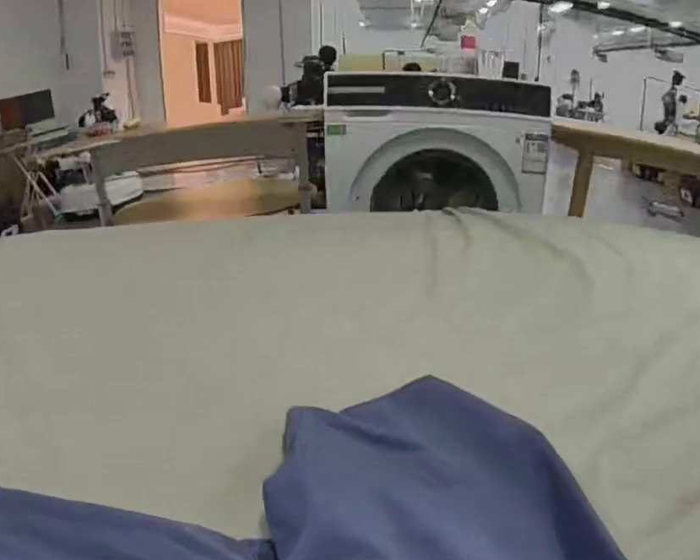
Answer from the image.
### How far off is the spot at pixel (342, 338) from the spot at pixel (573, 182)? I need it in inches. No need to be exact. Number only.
44

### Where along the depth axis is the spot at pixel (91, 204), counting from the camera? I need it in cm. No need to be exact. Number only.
346

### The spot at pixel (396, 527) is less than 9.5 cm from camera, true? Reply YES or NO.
NO

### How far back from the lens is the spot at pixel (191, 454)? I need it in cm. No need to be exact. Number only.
29

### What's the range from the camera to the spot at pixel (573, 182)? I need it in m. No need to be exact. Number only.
1.28

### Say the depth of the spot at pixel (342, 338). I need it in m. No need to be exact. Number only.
0.44

